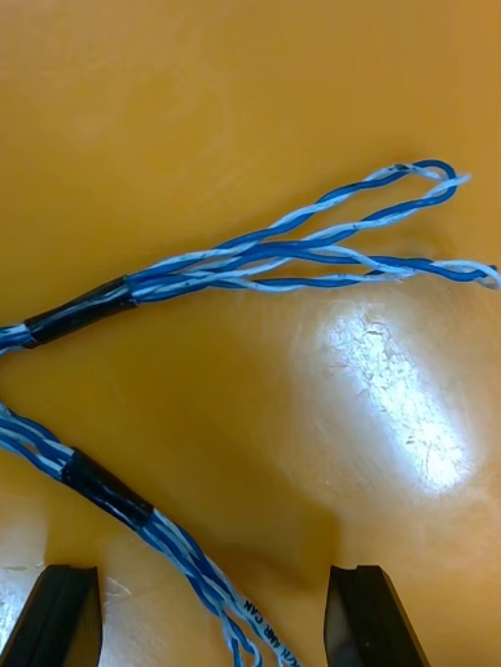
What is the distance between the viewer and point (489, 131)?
0.088 meters

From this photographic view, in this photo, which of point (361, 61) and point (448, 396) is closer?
point (361, 61)

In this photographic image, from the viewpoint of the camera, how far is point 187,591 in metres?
0.101

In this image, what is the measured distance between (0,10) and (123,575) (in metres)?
0.098

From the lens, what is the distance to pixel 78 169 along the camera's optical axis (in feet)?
0.250

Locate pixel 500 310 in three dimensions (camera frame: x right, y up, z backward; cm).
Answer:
(4.6, 0.4, -9.8)

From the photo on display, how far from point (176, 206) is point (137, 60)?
0.071ft

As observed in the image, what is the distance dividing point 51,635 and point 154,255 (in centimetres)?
6.4

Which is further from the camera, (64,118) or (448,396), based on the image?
(448,396)

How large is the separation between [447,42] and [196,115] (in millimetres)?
42

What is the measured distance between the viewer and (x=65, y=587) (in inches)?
3.56

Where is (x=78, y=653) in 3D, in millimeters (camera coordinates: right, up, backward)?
(-29, -54, -83)

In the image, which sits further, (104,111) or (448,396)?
(448,396)

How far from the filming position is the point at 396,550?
0.109 meters

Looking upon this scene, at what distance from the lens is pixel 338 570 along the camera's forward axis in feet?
0.339

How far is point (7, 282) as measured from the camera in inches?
3.09

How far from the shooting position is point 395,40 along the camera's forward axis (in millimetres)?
80

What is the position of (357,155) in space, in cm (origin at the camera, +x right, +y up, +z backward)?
(1.7, 2.9, -8.4)

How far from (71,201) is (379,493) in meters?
0.080

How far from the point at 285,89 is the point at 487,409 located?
0.071m

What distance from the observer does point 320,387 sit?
0.095m
